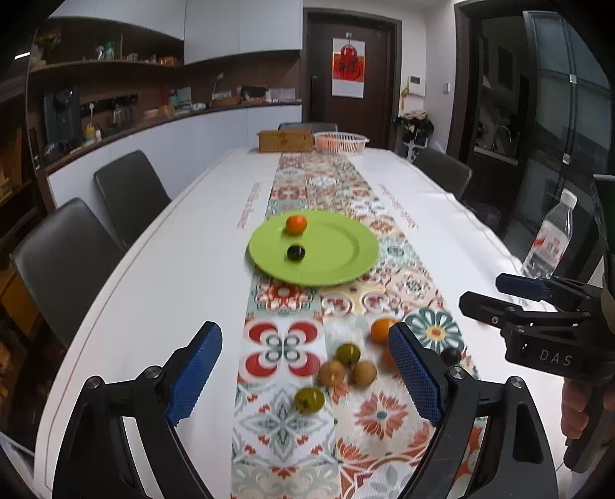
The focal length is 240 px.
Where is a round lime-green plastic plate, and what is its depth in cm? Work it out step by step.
Location: (340, 247)
Edge pixels: (248, 248), (378, 248)
Apparent size = 378 - 248 = 130 px
True size ~ 21.3 cm
Depth = focal length * true size / apparent size = 240 * 21.3 / 130 = 39.3 cm
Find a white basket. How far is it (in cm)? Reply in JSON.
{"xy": [329, 142], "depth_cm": 95.7}
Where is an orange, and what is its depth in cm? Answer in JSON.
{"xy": [379, 335], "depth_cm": 25.0}
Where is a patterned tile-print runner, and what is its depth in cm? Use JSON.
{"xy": [364, 446], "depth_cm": 16.6}
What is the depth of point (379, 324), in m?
0.25
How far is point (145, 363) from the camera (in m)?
0.22
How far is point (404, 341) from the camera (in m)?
0.09
